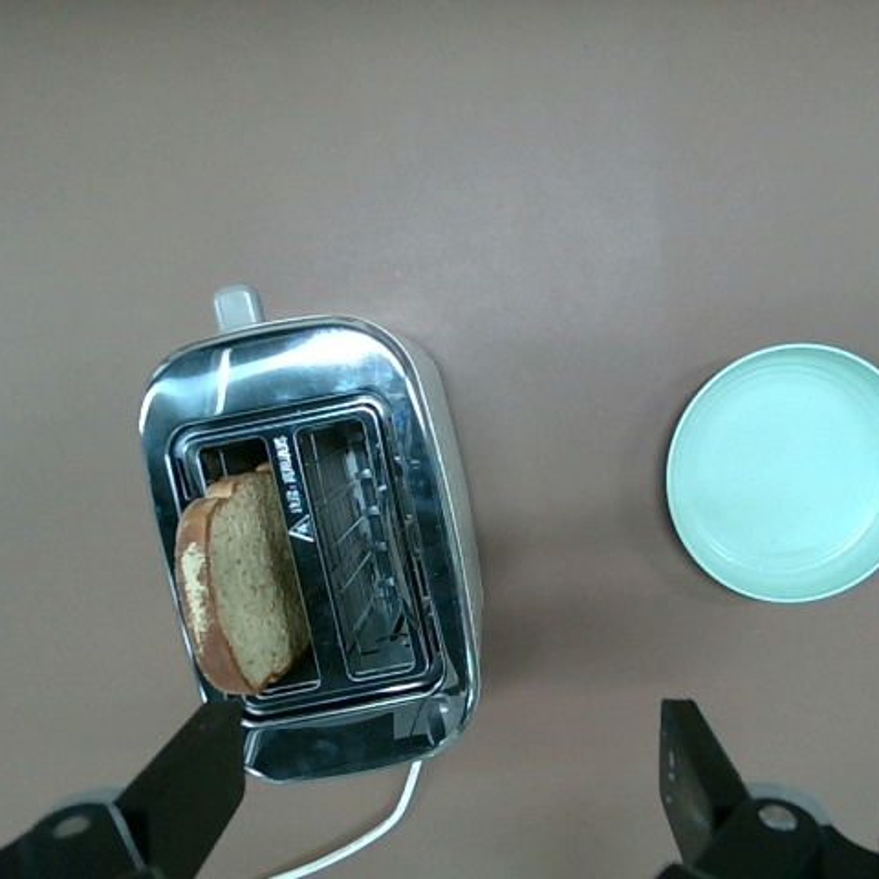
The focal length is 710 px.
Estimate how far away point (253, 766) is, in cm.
38.3
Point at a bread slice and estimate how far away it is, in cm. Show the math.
Pixel: (238, 586)
Opposite edges: (215, 483), (260, 691)
Apparent size = √((260 − 215)² + (691 − 483)²) = 213 px
Actual size ≈ 10.7 cm
Depth = focal length × actual size / apparent size = 710 × 10.7 / 213 = 35.7 cm
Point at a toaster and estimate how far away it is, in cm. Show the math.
Pixel: (332, 401)
Opposite edges: (274, 321), (364, 770)
Apparent size = √((364 − 274)² + (770 − 321)²) = 458 px
Actual size ≈ 24.6 cm
Depth = focal length × actual size / apparent size = 710 × 24.6 / 458 = 38.1 cm
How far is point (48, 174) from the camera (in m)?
0.525
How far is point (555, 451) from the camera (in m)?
0.554
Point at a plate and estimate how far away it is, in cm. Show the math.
Pixel: (795, 458)
Opposite edges: (795, 345), (795, 601)
Apparent size = 601 − 345 = 256 px
Actual size ≈ 19.8 cm
Depth = focal length × actual size / apparent size = 710 × 19.8 / 256 = 54.9 cm
